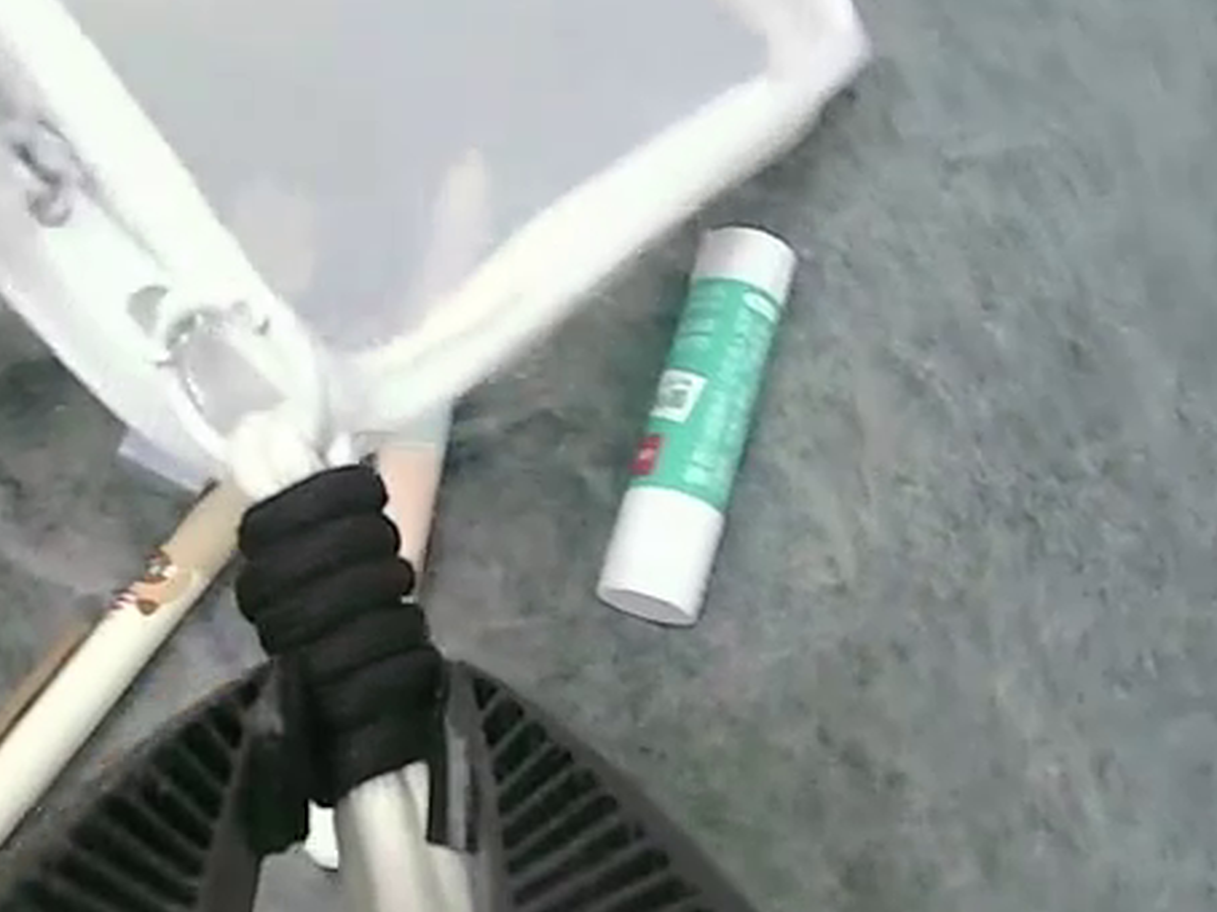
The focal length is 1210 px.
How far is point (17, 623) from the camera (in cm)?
21.9
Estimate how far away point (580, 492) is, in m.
0.248
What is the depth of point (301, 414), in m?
0.146
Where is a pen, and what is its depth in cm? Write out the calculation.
Location: (62, 733)
Edges: (23, 686), (87, 739)
Size in pixels = √((87 - 23)² + (739 - 686)²) = 83 px
True size ≈ 1.4 cm
Depth = focal length · true size / size in pixels = 1210 · 1.4 / 83 = 20.4 cm
